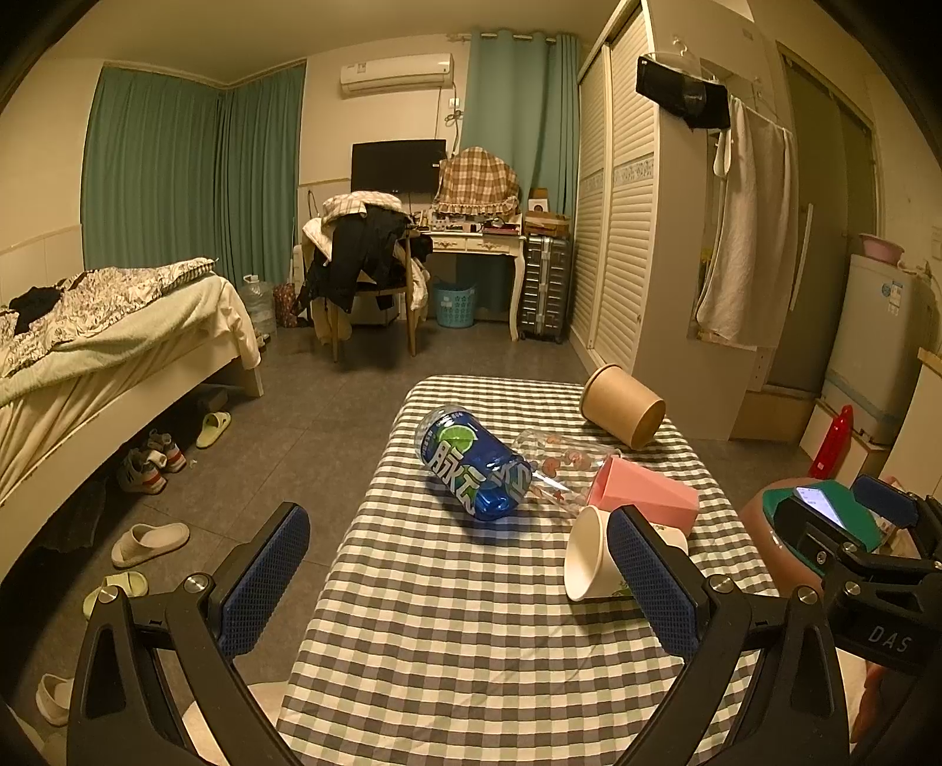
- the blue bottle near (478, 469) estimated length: 120 mm
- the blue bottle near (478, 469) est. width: 60 mm
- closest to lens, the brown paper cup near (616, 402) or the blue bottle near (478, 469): the blue bottle
